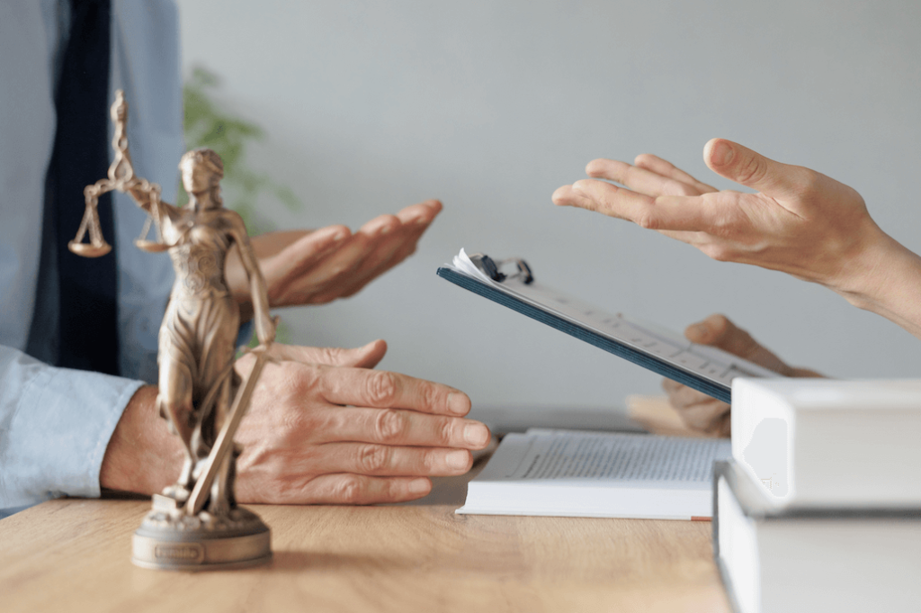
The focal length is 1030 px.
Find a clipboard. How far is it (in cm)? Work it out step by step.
Position in the image: (603, 327)
Endpoints: (443, 265), (777, 376)
Size in pixels = √((777 − 443)² + (376 − 265)²) = 352 px
Physical size ≈ 21.4 cm
Distance from the camera = focal length × physical size / size in pixels = 1030 × 21.4 / 352 = 62.6 cm
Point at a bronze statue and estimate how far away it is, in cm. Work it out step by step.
Position in the image: (195, 360)
Endpoints: (118, 91), (214, 563)
Size in pixels = √((214 − 118)² + (563 − 91)²) = 482 px
Physical size ≈ 22.5 cm
Distance from the camera = focal length × physical size / size in pixels = 1030 × 22.5 / 482 = 48.1 cm
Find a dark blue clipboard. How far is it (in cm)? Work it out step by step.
Position in the image: (589, 336)
Endpoints: (437, 272), (728, 396)
Size in pixels = √((728 − 437)² + (396 − 272)²) = 316 px
Physical size ≈ 18.5 cm
Distance from the camera = focal length × physical size / size in pixels = 1030 × 18.5 / 316 = 60.3 cm
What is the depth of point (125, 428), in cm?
63.6
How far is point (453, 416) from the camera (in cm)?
63.4
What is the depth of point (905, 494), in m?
0.418
